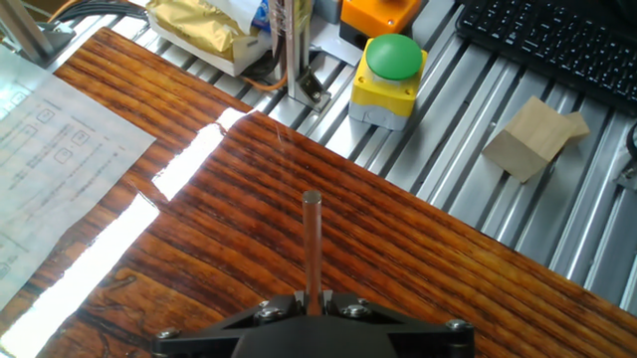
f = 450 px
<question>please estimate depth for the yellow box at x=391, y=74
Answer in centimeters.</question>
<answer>47.1 centimeters</answer>
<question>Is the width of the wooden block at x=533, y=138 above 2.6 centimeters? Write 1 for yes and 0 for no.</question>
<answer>1</answer>
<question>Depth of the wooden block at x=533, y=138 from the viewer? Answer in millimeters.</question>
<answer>478 millimeters</answer>
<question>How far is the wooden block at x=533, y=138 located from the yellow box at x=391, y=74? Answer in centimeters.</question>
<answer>16.6 centimeters</answer>
